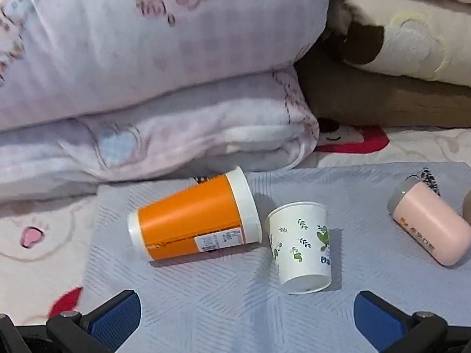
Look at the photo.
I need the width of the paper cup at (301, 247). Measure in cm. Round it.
Approximately 6 cm.
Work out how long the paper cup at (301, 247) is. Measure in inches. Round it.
Approximately 4 in.
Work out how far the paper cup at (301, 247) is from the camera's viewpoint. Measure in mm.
Approximately 318 mm.
